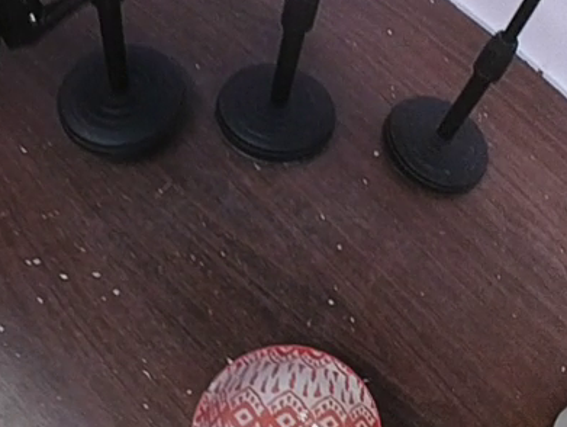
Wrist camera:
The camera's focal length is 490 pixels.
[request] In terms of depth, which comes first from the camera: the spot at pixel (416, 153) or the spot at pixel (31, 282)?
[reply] spot at pixel (31, 282)
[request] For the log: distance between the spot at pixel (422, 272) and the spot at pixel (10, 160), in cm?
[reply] 36.8
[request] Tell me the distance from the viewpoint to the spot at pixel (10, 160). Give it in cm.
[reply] 38.3
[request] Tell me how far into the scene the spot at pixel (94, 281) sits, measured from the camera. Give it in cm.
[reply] 35.1
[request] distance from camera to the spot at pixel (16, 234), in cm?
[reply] 35.6
